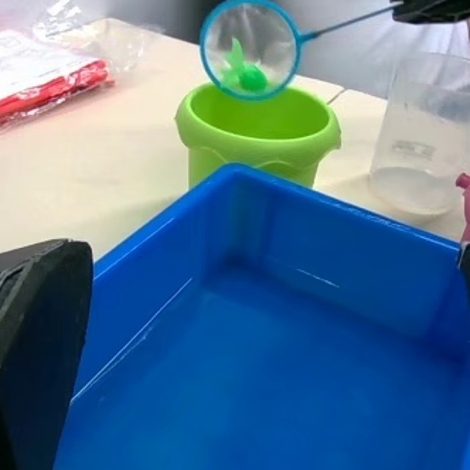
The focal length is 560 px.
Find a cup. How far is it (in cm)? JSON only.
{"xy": [446, 99], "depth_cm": 38.4}
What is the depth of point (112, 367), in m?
0.287
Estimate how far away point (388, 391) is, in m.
0.294
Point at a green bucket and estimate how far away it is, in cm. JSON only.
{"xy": [248, 139], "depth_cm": 32.6}
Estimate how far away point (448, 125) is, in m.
0.399
